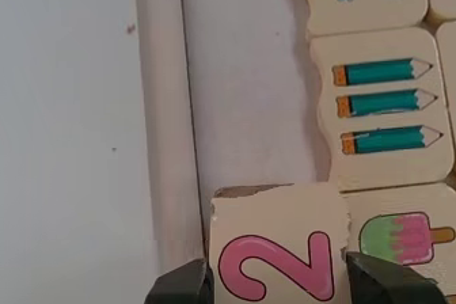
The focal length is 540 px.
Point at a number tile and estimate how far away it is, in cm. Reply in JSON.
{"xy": [278, 239], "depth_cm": 10.0}
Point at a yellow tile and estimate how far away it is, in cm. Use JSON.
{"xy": [382, 113], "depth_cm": 11.6}
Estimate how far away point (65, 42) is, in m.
0.125
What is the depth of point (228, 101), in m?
0.120
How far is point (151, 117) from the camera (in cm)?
12.1
